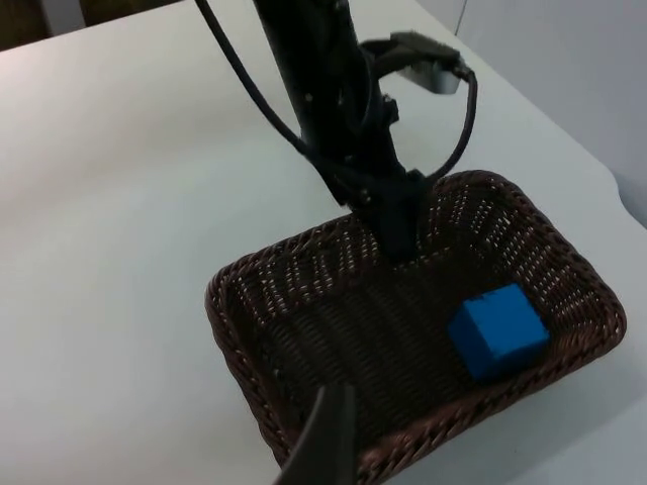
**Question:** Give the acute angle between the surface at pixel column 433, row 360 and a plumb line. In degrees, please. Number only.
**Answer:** 90

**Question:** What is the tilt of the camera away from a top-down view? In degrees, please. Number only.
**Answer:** 37

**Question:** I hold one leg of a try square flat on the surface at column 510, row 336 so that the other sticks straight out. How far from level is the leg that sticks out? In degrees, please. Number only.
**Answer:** 86

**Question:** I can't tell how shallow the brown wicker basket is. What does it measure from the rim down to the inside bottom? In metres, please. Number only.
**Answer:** 0.06

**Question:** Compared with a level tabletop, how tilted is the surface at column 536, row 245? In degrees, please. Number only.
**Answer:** 74

